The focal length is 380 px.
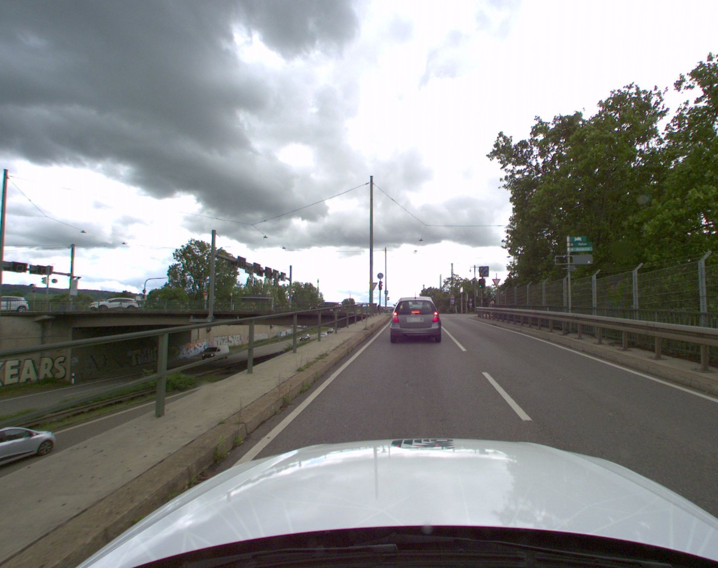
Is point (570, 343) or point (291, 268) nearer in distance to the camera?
point (570, 343)

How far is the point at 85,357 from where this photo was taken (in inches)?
1731

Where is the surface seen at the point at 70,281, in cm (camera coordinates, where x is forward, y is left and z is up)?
(6502, 4256, 15)

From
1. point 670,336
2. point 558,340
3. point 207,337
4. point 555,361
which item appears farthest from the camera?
point 207,337

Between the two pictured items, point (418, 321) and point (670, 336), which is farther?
point (418, 321)

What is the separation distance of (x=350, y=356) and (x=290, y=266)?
181 ft

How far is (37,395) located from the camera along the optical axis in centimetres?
3509

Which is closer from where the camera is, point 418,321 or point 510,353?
point 510,353

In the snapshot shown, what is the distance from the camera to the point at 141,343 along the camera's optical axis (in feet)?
172

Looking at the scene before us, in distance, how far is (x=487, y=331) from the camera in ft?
53.0

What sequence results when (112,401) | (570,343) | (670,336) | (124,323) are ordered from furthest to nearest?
(124,323), (112,401), (570,343), (670,336)

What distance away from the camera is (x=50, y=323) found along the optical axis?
4091cm

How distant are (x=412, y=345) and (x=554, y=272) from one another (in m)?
11.1

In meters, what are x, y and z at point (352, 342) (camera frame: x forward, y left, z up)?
(11.53, 0.12, -1.75)

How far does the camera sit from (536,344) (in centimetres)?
1110

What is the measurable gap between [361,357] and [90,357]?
45019 millimetres

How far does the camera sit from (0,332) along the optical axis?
119 ft

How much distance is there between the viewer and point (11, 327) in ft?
122

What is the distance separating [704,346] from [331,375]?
6977 millimetres

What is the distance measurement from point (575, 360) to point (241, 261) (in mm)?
40532

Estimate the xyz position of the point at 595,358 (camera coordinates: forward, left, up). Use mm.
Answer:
(8447, -5776, -1777)

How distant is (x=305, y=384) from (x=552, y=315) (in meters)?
11.1

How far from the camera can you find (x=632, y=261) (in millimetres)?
14218
